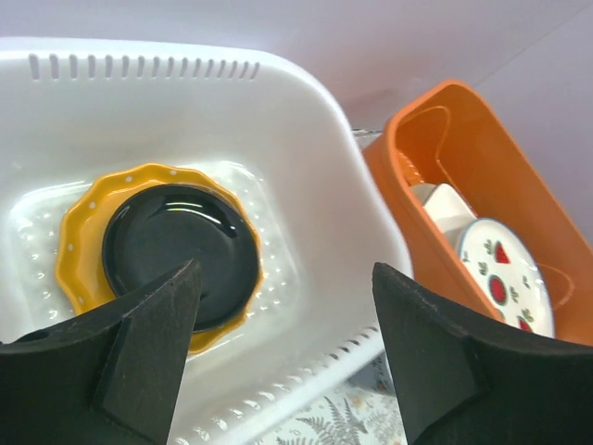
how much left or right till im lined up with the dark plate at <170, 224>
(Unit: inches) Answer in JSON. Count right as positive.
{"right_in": -4.5}
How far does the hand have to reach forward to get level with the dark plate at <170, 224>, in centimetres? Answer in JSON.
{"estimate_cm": 14.4}
